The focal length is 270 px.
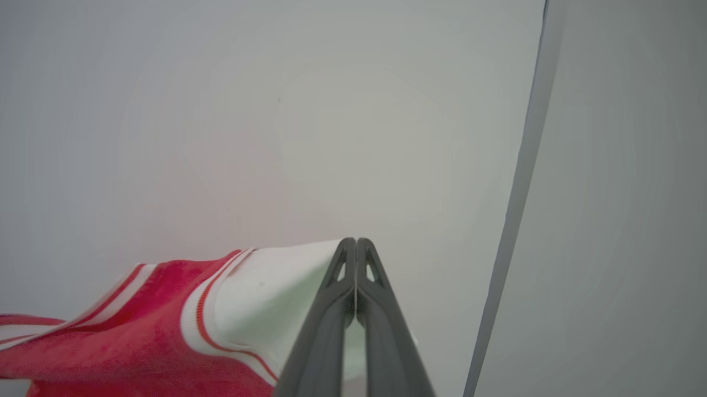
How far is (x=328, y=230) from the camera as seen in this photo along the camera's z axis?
31.9 cm
